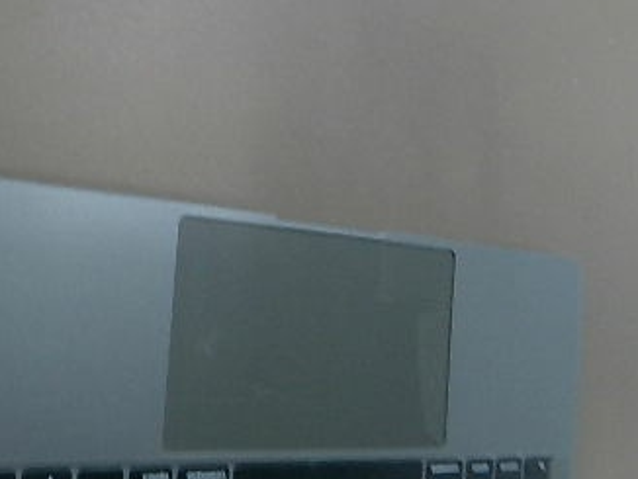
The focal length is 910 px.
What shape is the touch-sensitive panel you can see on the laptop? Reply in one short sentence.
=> It is a rectangle with slightly rounded corners.
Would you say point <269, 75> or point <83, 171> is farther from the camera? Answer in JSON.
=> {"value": "point <269, 75>"}
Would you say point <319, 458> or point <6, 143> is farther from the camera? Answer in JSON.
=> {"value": "point <319, 458>"}
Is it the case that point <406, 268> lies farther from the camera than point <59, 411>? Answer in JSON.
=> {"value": true}
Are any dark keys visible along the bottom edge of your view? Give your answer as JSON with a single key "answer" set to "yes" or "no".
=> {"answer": "yes"}
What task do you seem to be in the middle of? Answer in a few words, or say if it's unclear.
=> Unclear; perhaps viewing a laptop
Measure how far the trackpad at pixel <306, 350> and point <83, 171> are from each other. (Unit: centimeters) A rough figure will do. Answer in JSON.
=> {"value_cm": 11}
